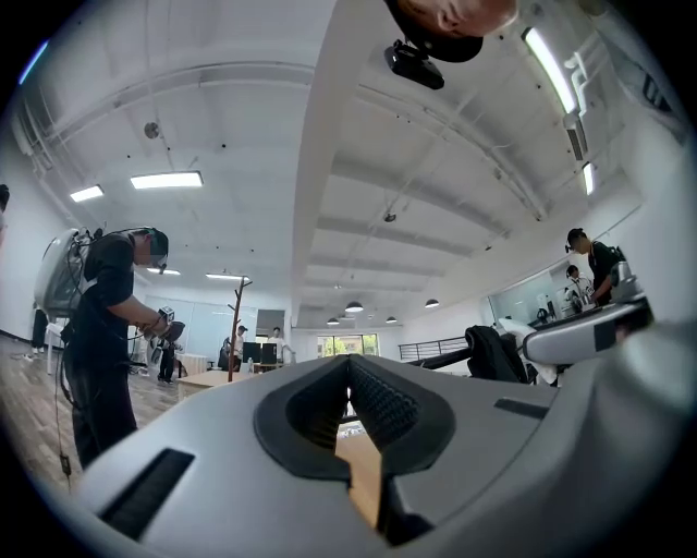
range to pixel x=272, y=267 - 544 centimeters
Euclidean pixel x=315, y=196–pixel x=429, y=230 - 394 centimeters
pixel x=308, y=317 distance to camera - 763 centimeters
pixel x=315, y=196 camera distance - 114 centimeters
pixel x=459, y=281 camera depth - 603 centimeters
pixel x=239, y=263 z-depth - 495 centimeters
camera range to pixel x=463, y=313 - 588 centimeters
